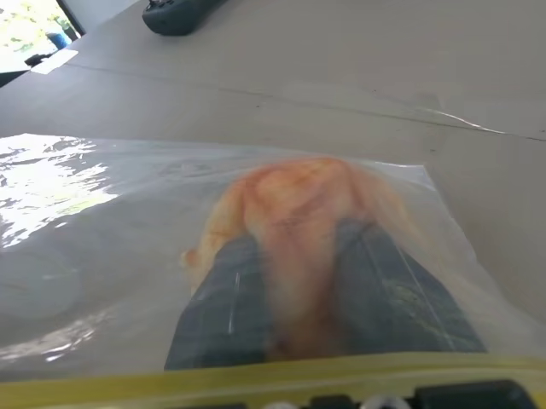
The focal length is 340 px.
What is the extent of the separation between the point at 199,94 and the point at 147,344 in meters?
0.212

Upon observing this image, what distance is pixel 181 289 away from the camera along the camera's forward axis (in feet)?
0.513

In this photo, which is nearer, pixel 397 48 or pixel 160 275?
pixel 160 275

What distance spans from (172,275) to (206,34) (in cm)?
30.8

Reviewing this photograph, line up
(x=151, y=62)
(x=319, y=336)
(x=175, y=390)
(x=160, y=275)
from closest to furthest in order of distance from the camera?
(x=175, y=390) < (x=319, y=336) < (x=160, y=275) < (x=151, y=62)

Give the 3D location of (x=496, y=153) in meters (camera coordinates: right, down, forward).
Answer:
(0.119, -0.026, 0.175)

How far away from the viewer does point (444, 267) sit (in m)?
0.129

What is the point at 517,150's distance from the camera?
17.3 cm

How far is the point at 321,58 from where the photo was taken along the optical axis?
0.907 ft

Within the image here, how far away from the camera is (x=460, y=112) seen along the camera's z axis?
0.200 meters

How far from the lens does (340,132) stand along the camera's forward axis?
0.696 ft

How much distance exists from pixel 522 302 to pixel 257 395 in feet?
0.385

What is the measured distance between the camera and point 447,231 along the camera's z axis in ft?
0.468

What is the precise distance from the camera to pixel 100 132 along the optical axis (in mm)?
287

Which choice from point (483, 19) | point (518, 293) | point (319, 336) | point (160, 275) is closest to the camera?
point (319, 336)

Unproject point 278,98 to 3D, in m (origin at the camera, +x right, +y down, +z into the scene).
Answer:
(0.007, -0.080, 0.253)

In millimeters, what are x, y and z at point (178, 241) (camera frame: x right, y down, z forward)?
(-46, 19, 173)

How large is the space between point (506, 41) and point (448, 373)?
0.851ft

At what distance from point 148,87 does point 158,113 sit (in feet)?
0.202

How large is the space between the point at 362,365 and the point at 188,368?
0.043 metres

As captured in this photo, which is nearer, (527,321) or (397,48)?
(527,321)

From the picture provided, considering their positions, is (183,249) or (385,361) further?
(183,249)

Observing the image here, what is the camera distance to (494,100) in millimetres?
200
